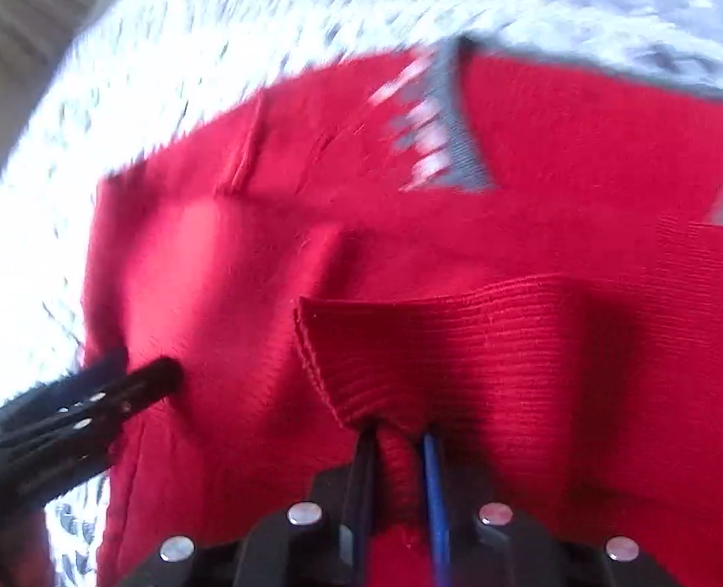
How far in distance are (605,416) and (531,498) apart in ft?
0.130

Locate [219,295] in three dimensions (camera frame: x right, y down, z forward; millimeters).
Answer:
(-63, 0, 176)

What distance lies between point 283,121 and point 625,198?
0.173 m

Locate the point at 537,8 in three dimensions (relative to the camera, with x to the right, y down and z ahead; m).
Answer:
(0.097, -0.172, 0.187)

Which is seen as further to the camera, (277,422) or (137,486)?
(137,486)

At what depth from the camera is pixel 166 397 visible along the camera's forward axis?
0.596 feet

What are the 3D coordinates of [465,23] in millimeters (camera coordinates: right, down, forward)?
(55, -157, 198)

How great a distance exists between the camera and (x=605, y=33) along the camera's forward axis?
0.549 ft

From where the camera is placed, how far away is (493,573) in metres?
0.059

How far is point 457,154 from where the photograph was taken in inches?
6.81

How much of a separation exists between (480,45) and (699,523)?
0.241m

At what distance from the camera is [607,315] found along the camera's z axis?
12.8cm

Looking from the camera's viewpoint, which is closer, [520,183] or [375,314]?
[375,314]

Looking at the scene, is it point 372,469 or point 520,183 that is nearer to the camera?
point 372,469

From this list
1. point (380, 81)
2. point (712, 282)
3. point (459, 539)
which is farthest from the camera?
point (380, 81)

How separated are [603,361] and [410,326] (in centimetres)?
7.0

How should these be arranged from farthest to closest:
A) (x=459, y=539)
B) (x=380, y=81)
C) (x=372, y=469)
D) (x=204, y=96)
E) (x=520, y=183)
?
(x=204, y=96)
(x=380, y=81)
(x=520, y=183)
(x=372, y=469)
(x=459, y=539)

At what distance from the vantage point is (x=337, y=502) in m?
0.082

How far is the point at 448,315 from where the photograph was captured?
0.384ft

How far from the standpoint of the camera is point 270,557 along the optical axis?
0.062 meters

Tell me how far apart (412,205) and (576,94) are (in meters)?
0.100

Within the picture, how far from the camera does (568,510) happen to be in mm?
114

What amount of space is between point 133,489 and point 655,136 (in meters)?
0.310
